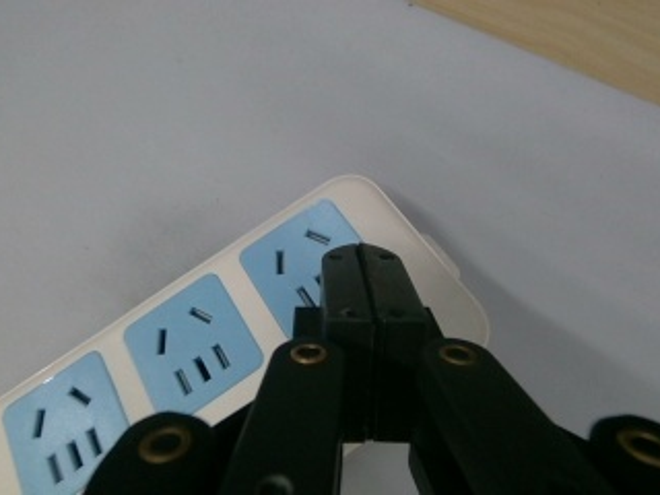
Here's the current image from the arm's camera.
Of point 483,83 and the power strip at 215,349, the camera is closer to the power strip at 215,349.
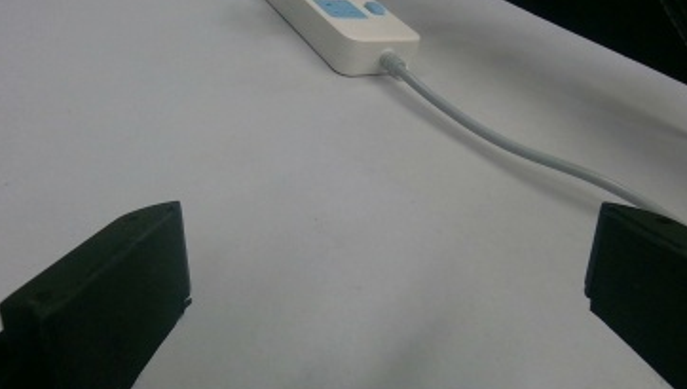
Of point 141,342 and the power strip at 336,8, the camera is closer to point 141,342.
